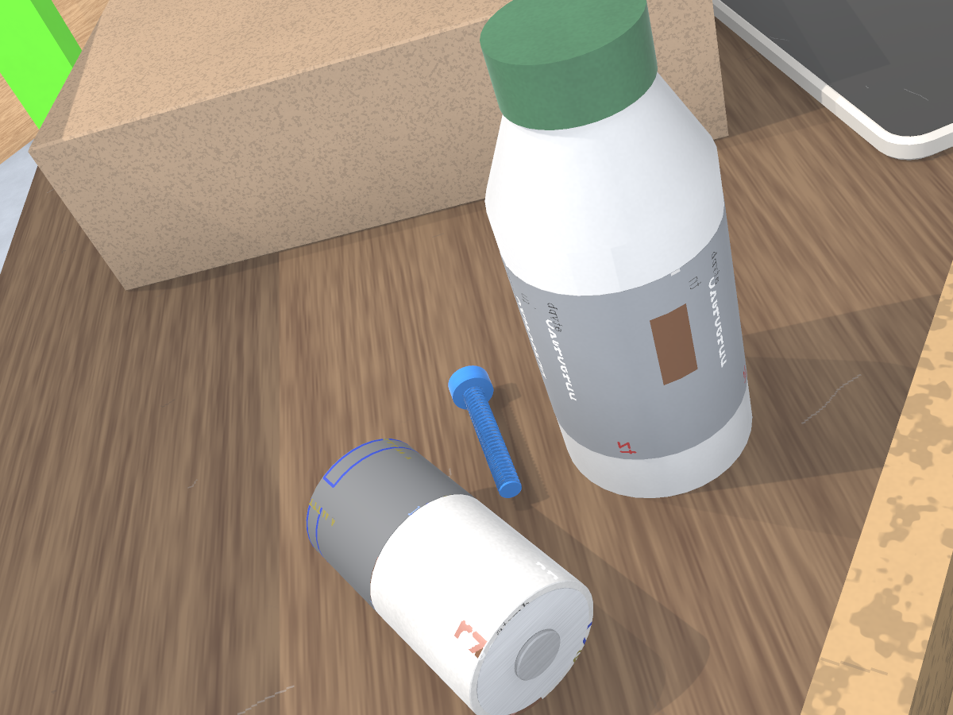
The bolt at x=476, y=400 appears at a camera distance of 260 mm.
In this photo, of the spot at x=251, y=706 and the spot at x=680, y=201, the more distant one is the spot at x=251, y=706.
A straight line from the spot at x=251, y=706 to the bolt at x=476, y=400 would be 93 mm long.
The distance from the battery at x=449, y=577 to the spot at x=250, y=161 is 182 mm.
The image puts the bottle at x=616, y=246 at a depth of 180 mm.
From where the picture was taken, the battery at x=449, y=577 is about 194 mm away.
